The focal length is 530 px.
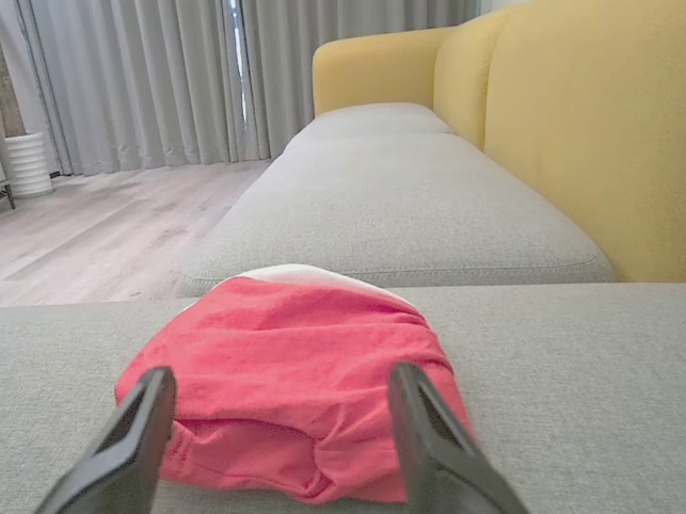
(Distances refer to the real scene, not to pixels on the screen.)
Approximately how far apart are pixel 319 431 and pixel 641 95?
2.140ft

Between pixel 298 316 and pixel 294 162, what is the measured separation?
3.362 feet

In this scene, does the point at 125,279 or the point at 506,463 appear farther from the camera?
the point at 125,279

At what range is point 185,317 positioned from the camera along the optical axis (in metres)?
0.298

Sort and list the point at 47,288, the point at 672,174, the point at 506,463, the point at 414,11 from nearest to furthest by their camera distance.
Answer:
1. the point at 506,463
2. the point at 672,174
3. the point at 47,288
4. the point at 414,11

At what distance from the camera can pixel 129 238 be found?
2121mm

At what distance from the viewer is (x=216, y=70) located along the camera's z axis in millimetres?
3668

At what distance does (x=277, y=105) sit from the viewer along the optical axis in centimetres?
372.0

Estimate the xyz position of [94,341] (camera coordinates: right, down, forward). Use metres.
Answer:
(-0.194, 0.065, 0.386)

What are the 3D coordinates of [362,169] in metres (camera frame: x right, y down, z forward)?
(0.034, -0.171, 1.094)

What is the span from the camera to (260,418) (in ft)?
0.698

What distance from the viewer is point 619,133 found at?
0.741 meters

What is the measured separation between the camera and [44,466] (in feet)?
0.816

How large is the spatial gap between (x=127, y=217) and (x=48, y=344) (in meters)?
2.233

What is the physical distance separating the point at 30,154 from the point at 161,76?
3.493 ft

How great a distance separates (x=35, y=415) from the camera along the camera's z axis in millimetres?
291

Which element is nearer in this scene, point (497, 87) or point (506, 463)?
point (506, 463)

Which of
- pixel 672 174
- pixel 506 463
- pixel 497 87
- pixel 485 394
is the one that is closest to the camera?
pixel 506 463

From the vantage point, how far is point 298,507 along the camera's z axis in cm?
22.4

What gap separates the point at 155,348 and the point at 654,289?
1.376ft

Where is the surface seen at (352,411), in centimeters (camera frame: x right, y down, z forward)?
(0.4, 6.5, 21.8)

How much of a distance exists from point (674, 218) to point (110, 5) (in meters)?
3.847

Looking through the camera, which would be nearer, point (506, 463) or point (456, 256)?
point (506, 463)
